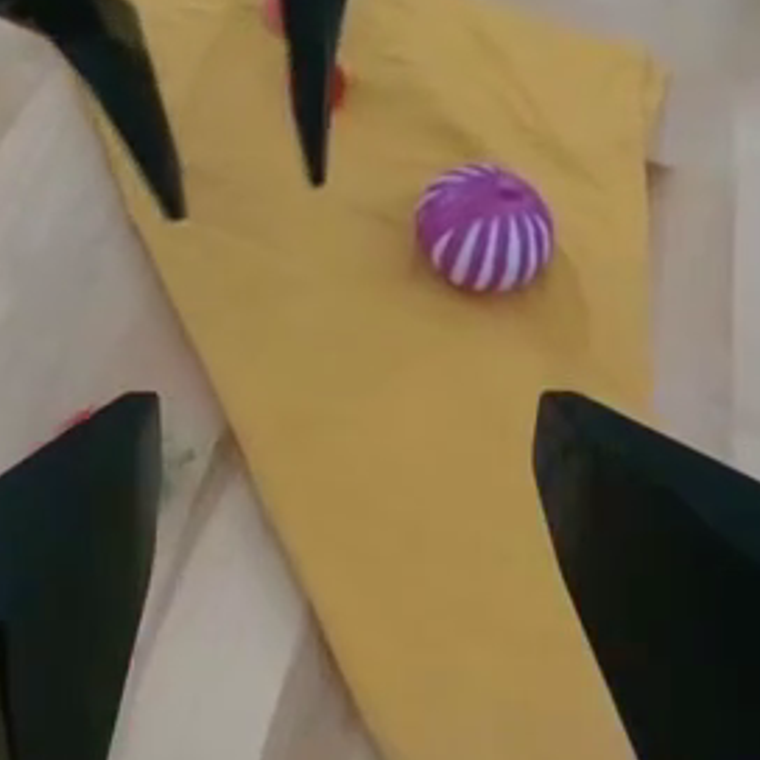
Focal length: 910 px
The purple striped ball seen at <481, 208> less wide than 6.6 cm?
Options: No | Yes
Yes
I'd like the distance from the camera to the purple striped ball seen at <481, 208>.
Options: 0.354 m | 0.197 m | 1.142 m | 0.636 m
0.354 m
